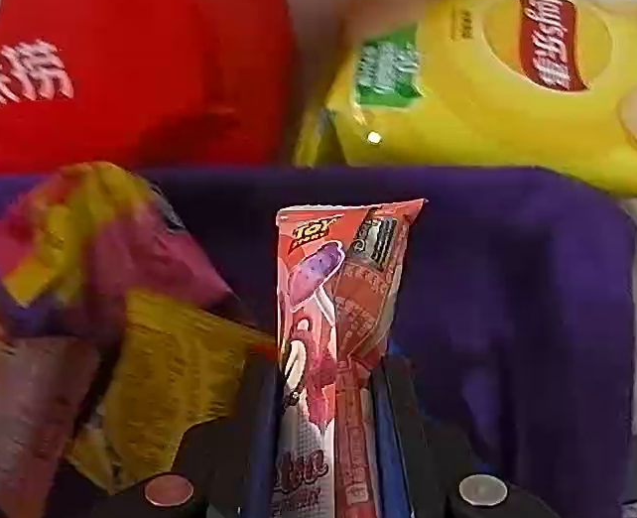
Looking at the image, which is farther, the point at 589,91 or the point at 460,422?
the point at 589,91

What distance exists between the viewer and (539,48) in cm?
24.4

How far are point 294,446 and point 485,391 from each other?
111 millimetres

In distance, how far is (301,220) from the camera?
0.140m

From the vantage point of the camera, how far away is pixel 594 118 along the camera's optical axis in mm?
229

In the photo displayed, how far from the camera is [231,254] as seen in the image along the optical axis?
252mm

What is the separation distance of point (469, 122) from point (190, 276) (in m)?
0.124

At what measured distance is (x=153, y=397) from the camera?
0.173m

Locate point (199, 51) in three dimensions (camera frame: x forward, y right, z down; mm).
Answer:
(208, -43, -74)

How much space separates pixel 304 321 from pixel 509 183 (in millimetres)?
130

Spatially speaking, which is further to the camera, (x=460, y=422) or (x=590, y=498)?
(x=460, y=422)

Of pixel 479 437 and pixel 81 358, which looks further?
pixel 81 358

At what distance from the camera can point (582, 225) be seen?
0.673ft

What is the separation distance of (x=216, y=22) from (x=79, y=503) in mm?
184

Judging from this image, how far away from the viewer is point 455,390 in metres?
0.200

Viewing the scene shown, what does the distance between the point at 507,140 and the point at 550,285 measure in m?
0.064

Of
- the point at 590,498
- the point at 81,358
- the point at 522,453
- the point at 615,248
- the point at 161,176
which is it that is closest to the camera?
the point at 590,498

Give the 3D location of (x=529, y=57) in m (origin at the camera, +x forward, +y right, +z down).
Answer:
(0.242, 0.091, -0.086)

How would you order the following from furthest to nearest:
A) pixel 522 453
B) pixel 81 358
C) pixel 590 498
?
pixel 81 358, pixel 522 453, pixel 590 498

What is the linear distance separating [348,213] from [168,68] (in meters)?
0.115

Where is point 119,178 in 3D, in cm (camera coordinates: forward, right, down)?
(20.6, -7.0, -2.8)

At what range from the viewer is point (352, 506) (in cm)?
9.6

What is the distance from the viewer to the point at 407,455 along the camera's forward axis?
0.293ft
